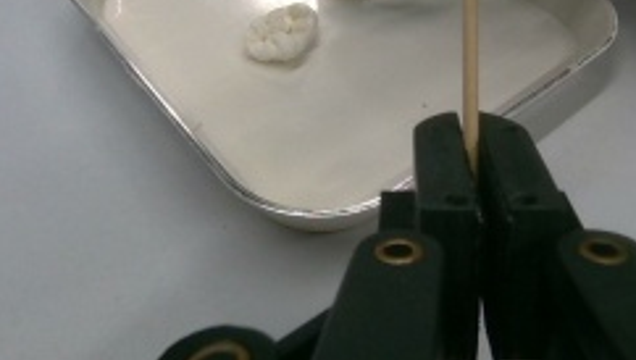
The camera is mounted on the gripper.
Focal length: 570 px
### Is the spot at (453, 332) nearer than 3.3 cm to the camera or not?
No.

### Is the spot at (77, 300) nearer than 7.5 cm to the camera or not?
No.

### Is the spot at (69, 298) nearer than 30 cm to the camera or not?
Yes.

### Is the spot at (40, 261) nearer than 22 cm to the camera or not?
Yes.

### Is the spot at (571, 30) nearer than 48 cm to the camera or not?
Yes.

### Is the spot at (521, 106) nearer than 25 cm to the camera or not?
Yes.

